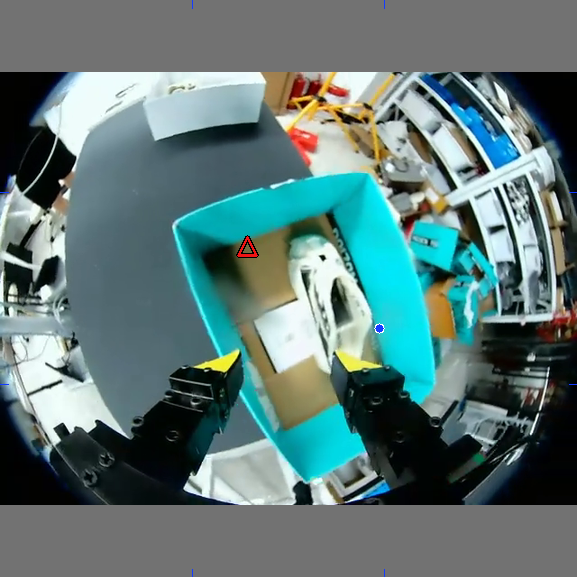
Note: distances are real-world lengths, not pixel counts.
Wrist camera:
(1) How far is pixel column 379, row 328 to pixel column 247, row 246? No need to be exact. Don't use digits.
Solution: Twelve inches
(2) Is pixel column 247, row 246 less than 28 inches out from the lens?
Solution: Yes
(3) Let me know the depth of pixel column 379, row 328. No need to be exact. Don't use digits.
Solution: Fourteen inches
